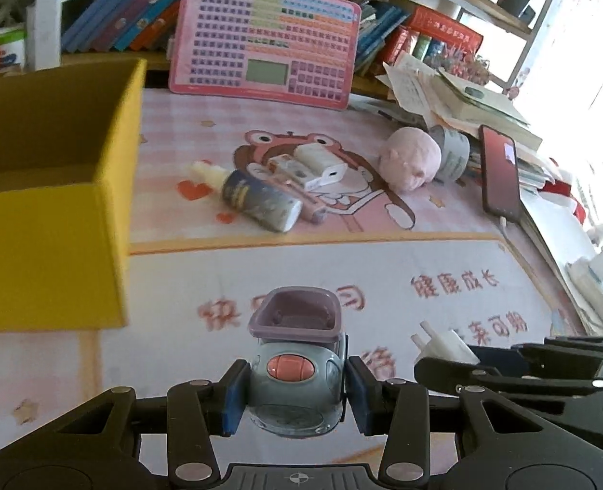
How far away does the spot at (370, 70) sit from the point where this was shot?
Roughly 71.4 cm.
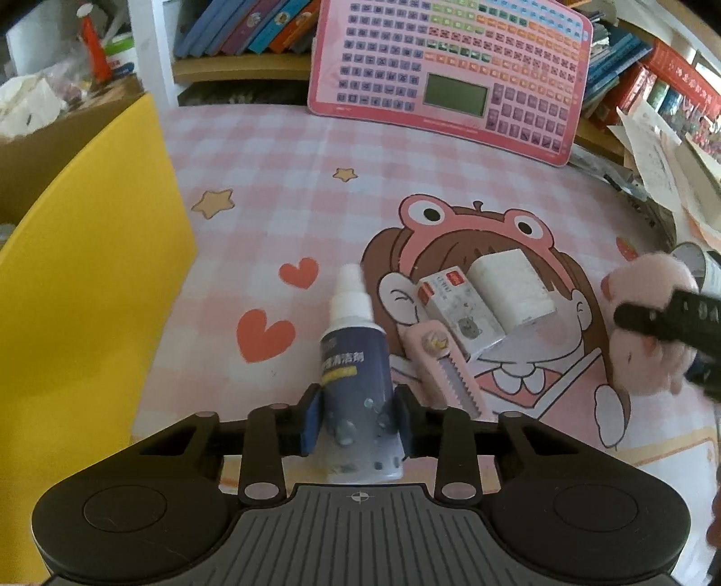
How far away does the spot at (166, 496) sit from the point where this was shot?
Roughly 5.2 cm.
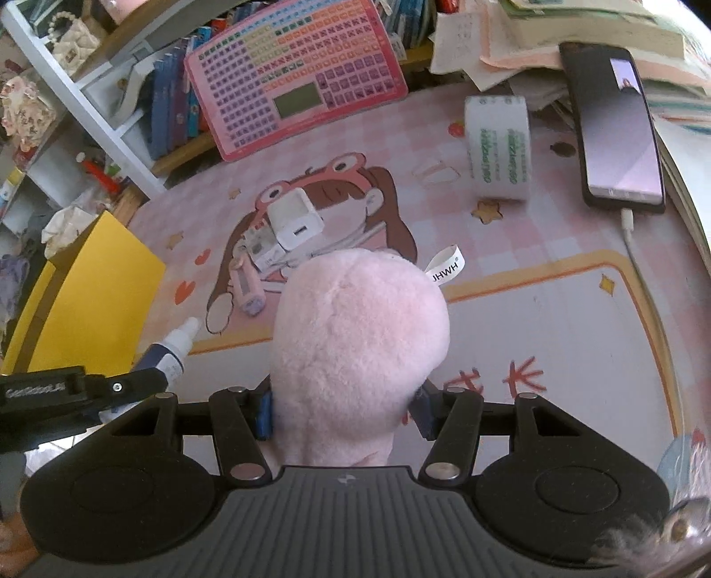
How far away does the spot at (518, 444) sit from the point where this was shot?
Roughly 6.1 cm.
